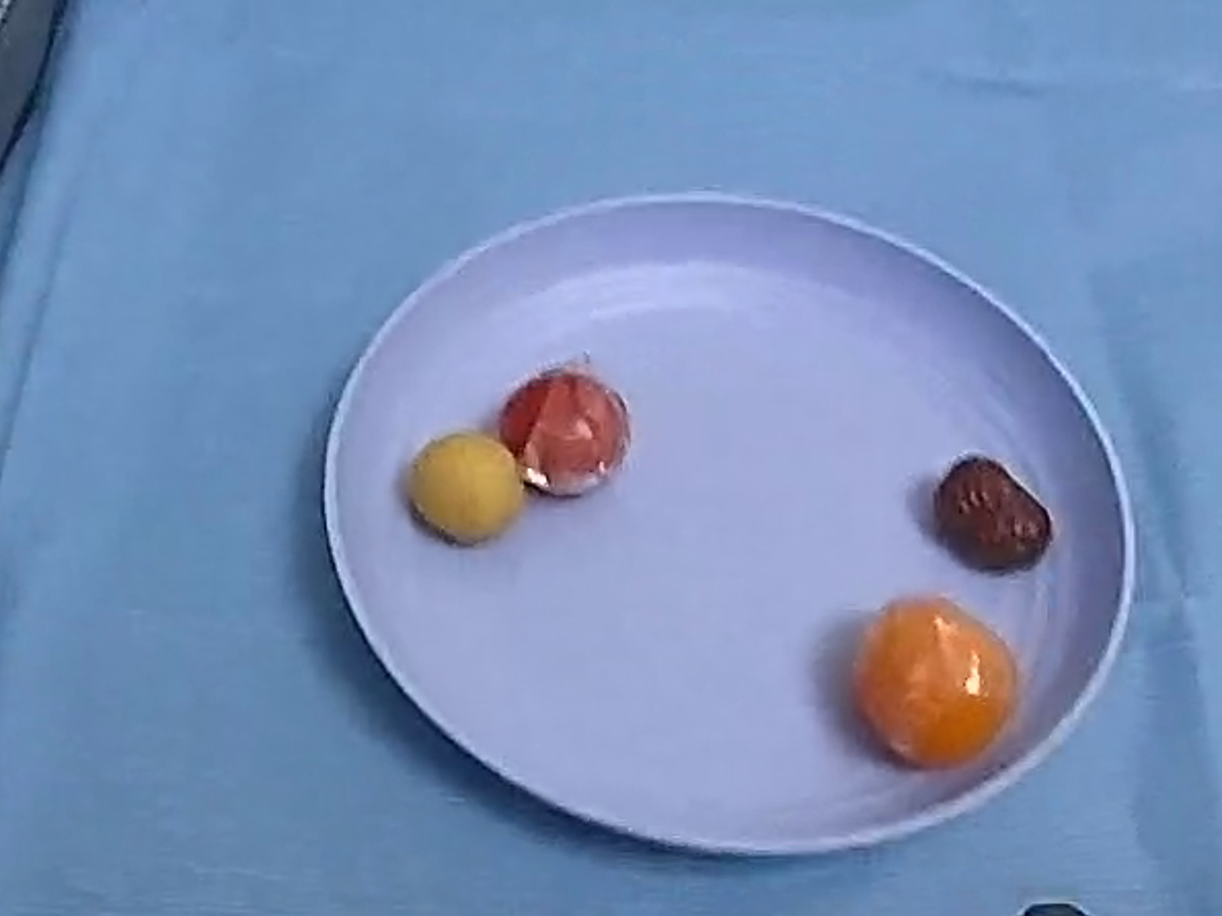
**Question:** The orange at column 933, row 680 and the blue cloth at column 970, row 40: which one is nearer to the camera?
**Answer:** The orange, it seems.

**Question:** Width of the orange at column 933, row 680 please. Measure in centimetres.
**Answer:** About 4.2 centimetres across.

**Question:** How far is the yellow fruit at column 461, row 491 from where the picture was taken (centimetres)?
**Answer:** It's 37.2 centimetres away.

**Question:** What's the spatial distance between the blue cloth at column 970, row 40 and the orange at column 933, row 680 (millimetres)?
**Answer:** About 290 millimetres.

